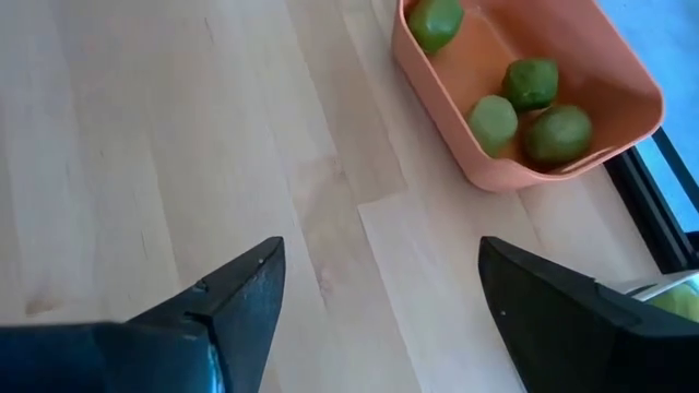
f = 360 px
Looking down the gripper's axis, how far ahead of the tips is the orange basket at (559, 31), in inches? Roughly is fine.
The orange basket at (559, 31): 9 in.
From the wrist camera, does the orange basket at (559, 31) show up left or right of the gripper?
Right for the orange basket at (559, 31).
